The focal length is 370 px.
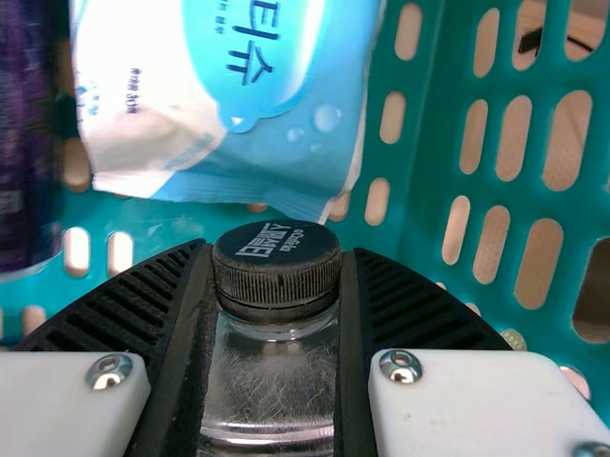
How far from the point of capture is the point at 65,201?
147mm

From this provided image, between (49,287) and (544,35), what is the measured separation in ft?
0.66

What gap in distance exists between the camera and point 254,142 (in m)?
0.11

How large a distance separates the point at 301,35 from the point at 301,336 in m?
0.09

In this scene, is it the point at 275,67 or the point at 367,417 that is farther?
the point at 275,67

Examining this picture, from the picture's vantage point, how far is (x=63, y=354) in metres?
0.07

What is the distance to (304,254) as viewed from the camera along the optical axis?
0.11 meters

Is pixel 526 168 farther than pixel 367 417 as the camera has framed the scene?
Yes

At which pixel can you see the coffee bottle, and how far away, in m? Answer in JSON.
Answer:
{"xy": [274, 347], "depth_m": 0.109}

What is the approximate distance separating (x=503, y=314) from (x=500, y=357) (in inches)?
2.08

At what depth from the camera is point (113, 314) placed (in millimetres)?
87

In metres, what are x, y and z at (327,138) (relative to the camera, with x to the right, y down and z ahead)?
(0.007, -0.027, 0.117)

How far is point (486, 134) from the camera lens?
12.5 cm

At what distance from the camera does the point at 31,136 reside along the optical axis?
10.9 centimetres

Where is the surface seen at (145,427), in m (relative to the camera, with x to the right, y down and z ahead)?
(-0.027, 0.035, 0.062)

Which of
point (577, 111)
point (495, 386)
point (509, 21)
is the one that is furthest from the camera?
point (509, 21)

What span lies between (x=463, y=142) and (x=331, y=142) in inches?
2.09

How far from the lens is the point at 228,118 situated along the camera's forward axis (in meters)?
0.11
